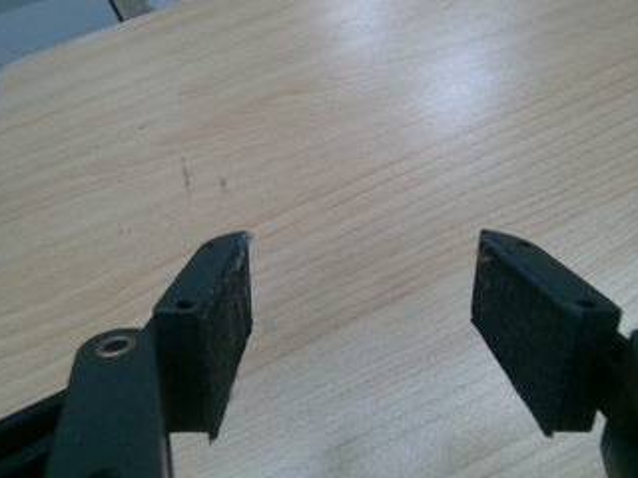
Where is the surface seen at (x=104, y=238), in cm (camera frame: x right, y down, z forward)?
(-11.9, -0.1, 23.8)

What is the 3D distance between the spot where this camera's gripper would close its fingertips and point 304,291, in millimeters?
84

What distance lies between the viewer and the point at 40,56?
1.359 feet

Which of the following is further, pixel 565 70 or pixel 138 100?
pixel 138 100

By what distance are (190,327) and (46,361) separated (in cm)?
16.5

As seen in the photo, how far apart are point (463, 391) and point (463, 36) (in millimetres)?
249

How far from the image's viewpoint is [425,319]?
174mm

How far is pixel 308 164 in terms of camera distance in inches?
9.65

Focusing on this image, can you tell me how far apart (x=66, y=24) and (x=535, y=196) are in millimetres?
1345

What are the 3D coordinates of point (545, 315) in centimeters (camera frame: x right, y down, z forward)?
(4.0, 1.4, 7.7)

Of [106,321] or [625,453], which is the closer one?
[625,453]

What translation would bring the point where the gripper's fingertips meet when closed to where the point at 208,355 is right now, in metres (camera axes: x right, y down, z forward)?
(-0.029, 0.014, -0.039)

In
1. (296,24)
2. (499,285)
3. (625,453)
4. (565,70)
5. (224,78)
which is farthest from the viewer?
(296,24)

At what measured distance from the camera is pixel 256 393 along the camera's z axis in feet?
0.550

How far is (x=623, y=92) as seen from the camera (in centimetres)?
23.6

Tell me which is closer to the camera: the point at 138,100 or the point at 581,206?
the point at 581,206

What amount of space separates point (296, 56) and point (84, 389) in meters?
0.310

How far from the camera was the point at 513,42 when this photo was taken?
0.284 metres

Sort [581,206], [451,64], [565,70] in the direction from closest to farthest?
[581,206], [565,70], [451,64]

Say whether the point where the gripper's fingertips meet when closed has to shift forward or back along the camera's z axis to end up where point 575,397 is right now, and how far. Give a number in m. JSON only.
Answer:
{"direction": "back", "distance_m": 0.040}

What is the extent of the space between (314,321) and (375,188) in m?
0.081

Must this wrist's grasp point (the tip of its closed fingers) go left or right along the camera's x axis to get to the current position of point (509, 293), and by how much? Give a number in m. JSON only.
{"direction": "right", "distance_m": 0.029}

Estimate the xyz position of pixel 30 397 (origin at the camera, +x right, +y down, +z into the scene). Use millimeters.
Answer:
(-124, 68, 184)

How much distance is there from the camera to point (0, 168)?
0.990 ft

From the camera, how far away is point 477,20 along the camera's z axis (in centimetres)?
31.0

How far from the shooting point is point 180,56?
1.178 ft

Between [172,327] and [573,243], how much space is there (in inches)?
6.86
